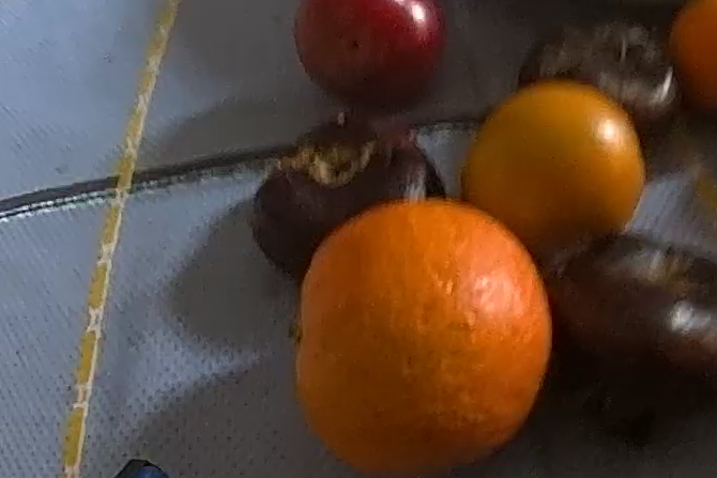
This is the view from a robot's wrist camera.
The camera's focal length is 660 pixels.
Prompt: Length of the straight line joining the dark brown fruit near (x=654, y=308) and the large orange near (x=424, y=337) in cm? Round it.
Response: Approx. 4 centimeters

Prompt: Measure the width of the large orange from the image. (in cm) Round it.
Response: Approx. 4 centimeters

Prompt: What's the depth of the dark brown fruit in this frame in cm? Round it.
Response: Approx. 11 centimeters

